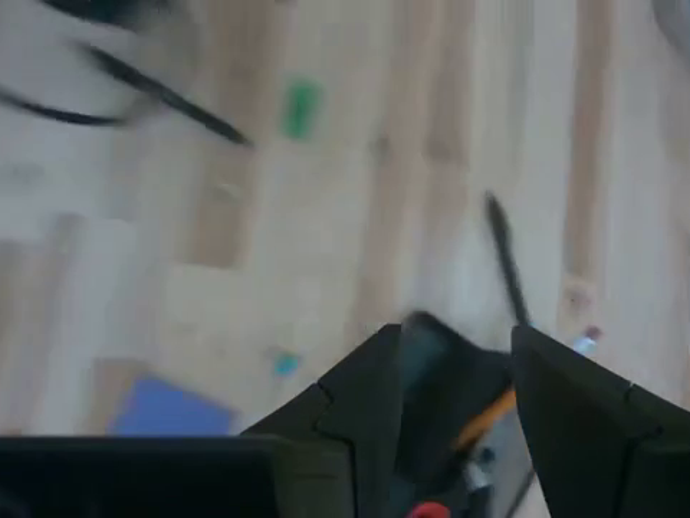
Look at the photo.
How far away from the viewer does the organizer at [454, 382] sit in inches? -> Its depth is about 14.7 inches.
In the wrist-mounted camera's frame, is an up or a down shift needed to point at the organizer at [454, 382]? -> Move down in the image.
